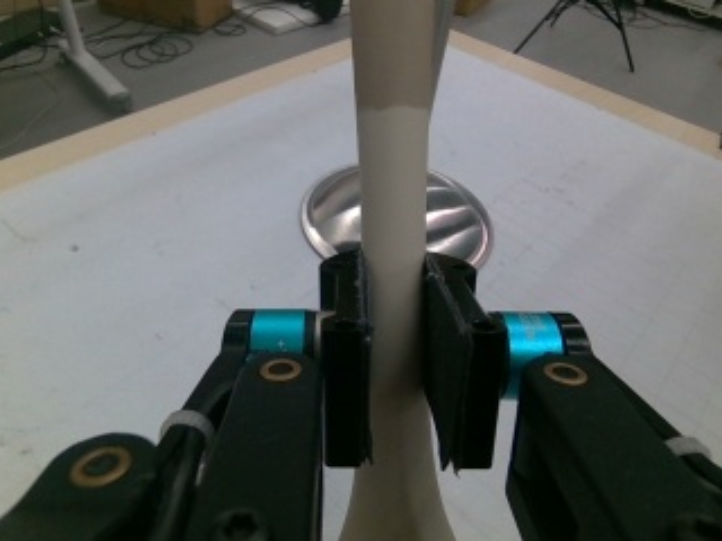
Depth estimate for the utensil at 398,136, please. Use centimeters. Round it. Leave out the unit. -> 9
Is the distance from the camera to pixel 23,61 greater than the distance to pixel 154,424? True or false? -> true
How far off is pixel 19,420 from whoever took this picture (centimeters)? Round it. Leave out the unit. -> 24
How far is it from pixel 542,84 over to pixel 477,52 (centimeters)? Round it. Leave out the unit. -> 12
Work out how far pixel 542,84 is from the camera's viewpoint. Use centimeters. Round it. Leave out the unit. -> 58
